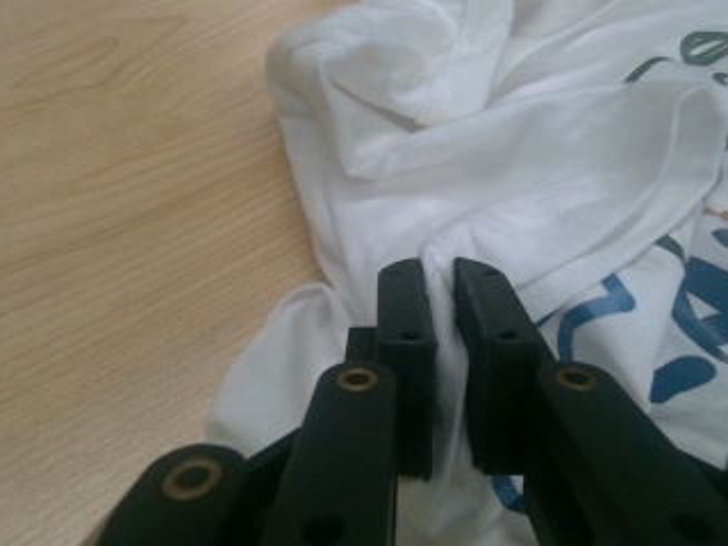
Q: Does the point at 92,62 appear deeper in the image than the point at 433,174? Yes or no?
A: Yes
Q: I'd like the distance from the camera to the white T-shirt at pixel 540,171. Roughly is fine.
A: ~145 millimetres
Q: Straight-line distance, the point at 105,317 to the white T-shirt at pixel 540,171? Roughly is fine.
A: ~128 millimetres
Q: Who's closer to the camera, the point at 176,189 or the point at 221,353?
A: The point at 221,353
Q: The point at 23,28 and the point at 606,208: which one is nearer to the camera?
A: The point at 606,208
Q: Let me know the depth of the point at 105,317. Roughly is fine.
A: ~132 millimetres
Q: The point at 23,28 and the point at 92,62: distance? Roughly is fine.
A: ~29 millimetres
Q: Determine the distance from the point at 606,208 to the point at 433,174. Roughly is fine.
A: ~51 millimetres
